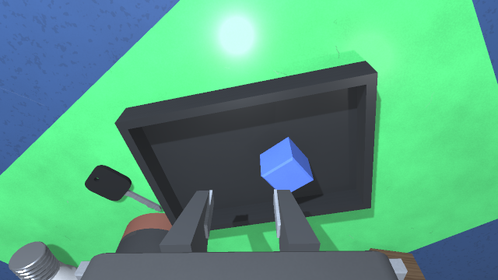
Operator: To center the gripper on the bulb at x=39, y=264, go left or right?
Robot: The lateral correction needed for the bulb at x=39, y=264 is to the left.
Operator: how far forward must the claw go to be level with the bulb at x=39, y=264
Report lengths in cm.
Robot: To be level with the bulb at x=39, y=264, the gripper must still advance 2.3cm.
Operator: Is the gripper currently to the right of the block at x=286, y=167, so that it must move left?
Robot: no
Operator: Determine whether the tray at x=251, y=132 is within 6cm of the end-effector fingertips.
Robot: yes
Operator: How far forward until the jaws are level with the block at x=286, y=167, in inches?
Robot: For the fingertips to be even with the block at x=286, y=167, the arm must advance 0.8in.
